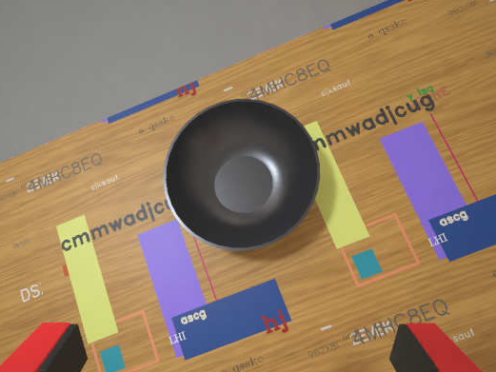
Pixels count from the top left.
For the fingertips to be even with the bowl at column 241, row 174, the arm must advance 11.6 inches.
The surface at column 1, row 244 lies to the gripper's left.
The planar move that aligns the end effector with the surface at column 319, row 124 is 4.0 inches to the right and 1.2 inches up.
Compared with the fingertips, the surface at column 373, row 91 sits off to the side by 6.6 inches to the right.
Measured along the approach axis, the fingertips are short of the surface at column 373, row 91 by 13.3 inches.
